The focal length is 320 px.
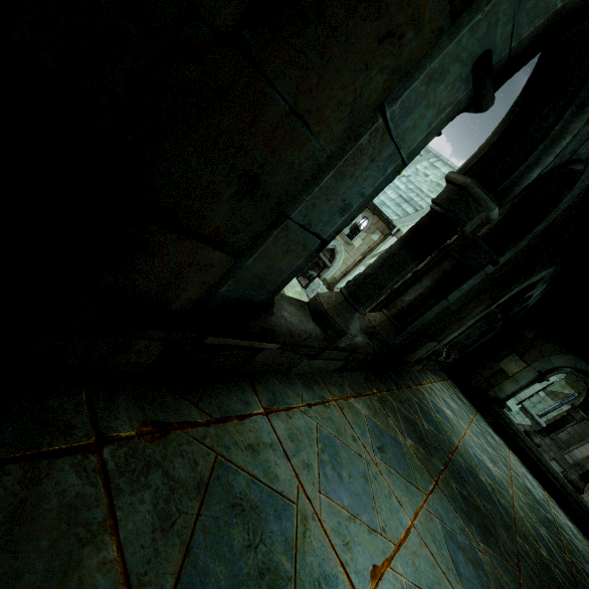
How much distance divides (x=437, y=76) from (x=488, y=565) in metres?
3.13

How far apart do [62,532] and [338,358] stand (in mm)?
1979

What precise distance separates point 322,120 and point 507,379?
8.49 meters

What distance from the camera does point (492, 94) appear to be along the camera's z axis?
1043 millimetres

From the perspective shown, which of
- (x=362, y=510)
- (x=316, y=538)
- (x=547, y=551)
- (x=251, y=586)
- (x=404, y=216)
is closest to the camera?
(x=251, y=586)

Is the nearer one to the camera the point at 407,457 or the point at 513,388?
the point at 407,457

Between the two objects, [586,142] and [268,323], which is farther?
[586,142]

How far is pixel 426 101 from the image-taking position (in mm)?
952

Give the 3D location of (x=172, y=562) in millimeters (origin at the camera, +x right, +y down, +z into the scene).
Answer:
(-350, 766, 889)

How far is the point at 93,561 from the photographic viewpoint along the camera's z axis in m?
0.77

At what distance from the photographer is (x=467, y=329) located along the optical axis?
537cm

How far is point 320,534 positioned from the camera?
1.37 meters

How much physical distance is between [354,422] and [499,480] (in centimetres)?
339

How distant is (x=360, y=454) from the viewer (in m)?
2.11

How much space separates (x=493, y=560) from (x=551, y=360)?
6.17 m

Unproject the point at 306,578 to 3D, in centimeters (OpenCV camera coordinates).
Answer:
(4, 106, 117)

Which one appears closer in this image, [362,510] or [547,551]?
[362,510]

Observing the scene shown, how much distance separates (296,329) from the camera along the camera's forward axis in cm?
177

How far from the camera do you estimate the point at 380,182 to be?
3.68ft

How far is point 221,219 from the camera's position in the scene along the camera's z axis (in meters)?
0.89

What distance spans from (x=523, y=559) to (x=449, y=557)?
1.63 meters

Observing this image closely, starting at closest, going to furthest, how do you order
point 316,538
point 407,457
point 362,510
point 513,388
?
point 316,538
point 362,510
point 407,457
point 513,388

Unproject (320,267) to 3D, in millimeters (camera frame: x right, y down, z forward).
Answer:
(2001, -2094, 25713)
